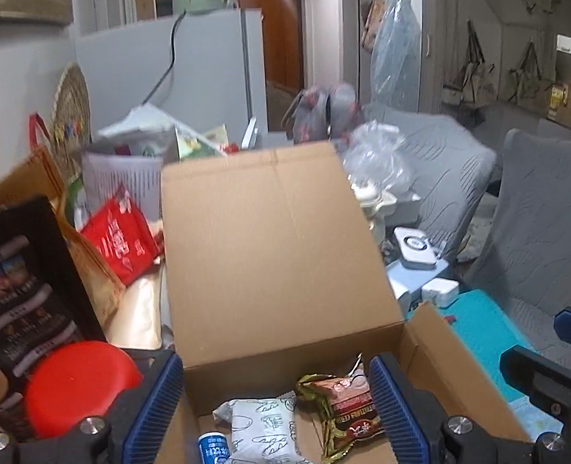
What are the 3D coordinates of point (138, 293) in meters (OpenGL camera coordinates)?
(-0.181, -0.073, -0.395)

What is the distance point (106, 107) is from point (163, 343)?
28.61 inches

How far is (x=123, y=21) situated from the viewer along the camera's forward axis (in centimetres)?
114.8

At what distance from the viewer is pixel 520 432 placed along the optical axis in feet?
0.602

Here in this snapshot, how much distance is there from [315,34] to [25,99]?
3.211 meters

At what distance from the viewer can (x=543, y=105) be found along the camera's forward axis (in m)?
1.852

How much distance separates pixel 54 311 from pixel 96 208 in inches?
10.27

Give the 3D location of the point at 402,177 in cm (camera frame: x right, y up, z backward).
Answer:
(22.2, 10.7, -63.0)

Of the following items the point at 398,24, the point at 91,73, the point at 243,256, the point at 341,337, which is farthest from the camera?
the point at 398,24

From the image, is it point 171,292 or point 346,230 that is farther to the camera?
point 346,230

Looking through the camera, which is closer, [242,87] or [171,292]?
[171,292]

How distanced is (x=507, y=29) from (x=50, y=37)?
2.405 meters

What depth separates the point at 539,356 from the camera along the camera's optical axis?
0.107 meters

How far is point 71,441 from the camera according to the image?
0.199ft

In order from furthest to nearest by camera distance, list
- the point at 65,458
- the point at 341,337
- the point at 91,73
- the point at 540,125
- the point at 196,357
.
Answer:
the point at 540,125, the point at 91,73, the point at 341,337, the point at 196,357, the point at 65,458

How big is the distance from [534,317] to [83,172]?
3.491 ft

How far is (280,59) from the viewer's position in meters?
3.493

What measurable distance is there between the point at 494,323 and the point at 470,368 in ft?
0.774

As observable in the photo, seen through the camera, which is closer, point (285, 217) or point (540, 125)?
point (285, 217)

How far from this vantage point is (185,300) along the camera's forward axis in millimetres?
324

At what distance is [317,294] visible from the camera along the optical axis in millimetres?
344

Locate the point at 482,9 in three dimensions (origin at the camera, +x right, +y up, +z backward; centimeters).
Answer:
(120.1, 138.5, -153.5)

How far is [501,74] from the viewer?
1767 mm
